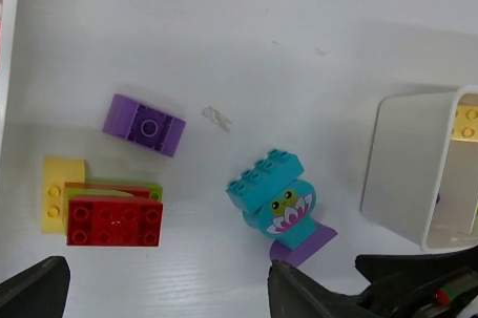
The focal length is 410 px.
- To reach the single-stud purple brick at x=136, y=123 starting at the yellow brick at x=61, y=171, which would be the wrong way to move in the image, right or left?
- left
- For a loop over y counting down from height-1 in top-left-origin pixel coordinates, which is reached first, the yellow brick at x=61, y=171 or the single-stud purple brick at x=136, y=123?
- the yellow brick
